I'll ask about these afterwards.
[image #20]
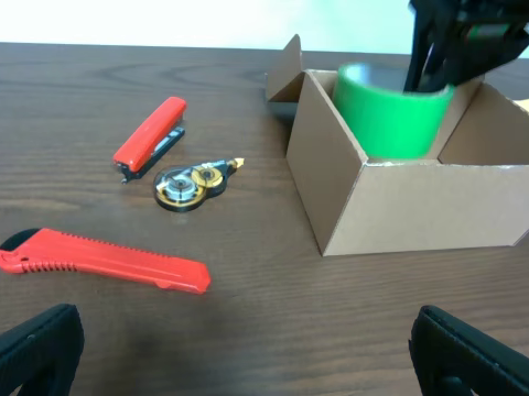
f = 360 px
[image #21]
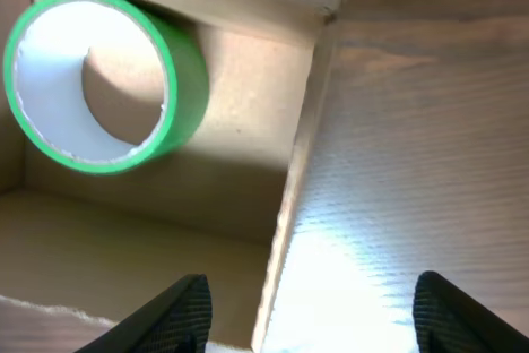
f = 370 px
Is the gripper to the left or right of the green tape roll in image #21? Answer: right
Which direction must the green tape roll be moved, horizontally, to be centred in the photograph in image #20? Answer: left
